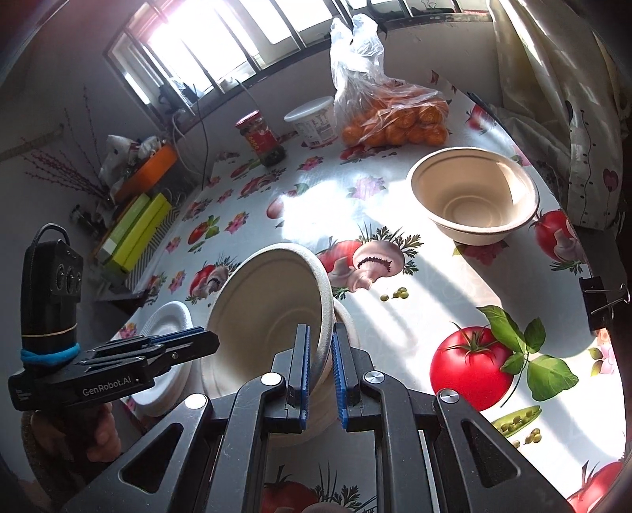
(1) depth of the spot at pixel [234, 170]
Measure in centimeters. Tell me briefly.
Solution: From the lens, the spot at pixel [234, 170] is about 68.3 cm away.
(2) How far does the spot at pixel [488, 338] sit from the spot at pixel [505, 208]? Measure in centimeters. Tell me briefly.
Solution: The distance from the spot at pixel [505, 208] to the spot at pixel [488, 338] is 13.7 cm.
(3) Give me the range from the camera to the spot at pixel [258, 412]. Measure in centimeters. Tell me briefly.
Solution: The spot at pixel [258, 412] has a depth from the camera of 6.2 cm.
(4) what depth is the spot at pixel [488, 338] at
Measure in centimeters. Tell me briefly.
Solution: From the viewpoint of this photo, the spot at pixel [488, 338] is 14.8 cm away.
